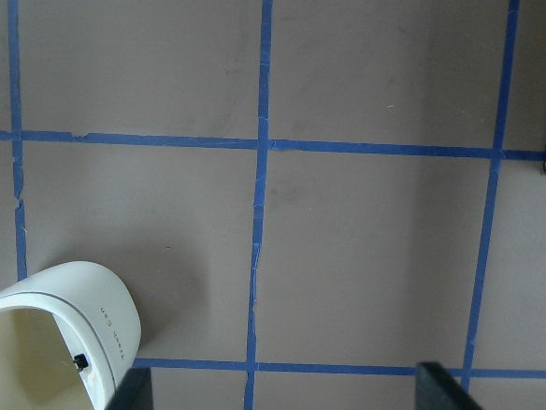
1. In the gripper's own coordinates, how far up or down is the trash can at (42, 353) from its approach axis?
0.106 meters down
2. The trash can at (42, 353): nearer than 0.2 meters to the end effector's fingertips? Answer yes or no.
No
